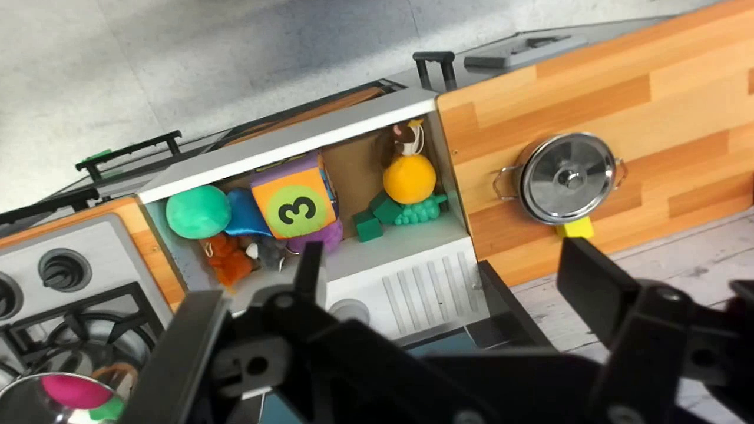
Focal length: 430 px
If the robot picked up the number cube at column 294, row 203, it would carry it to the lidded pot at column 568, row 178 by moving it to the right in the frame.
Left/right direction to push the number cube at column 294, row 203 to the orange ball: right.
